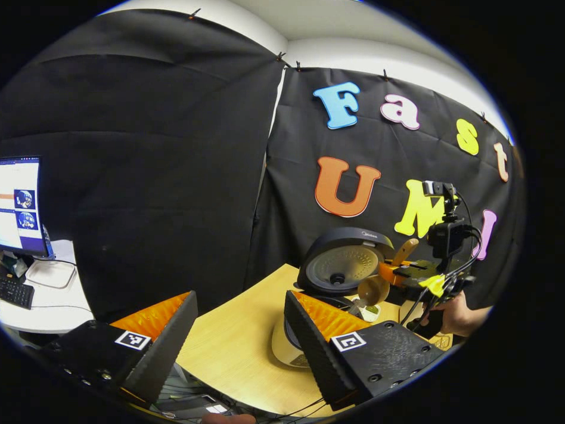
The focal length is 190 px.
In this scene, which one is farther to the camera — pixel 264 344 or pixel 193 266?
pixel 193 266

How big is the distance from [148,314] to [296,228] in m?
0.96

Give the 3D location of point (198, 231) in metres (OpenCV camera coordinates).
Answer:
(-0.383, 0.100, 0.803)

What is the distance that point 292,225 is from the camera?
3.391ft

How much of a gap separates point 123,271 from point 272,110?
121.5cm

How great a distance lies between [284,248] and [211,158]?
68.1 cm

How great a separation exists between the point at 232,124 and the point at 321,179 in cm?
54.9

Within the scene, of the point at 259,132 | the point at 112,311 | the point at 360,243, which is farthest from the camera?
the point at 259,132

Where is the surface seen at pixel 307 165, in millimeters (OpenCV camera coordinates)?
(144, -284, 1003)

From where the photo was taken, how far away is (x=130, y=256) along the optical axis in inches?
21.60

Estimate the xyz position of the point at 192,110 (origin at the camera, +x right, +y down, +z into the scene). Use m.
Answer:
(-0.342, -0.476, 0.606)

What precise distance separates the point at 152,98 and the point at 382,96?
44.92 inches

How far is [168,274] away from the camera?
0.72 meters

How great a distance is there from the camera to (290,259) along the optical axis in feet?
3.49

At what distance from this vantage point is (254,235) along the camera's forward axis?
1128mm

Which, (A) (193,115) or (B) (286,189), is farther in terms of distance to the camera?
(B) (286,189)

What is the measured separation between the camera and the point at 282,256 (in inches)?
42.76

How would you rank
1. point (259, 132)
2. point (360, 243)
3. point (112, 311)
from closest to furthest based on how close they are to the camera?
point (360, 243) → point (112, 311) → point (259, 132)

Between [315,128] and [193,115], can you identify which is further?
[315,128]

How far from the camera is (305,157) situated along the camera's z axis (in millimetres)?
1003

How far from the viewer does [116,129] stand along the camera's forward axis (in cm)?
39.1

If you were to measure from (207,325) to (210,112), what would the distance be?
89.8cm

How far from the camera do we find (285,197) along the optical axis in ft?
3.40
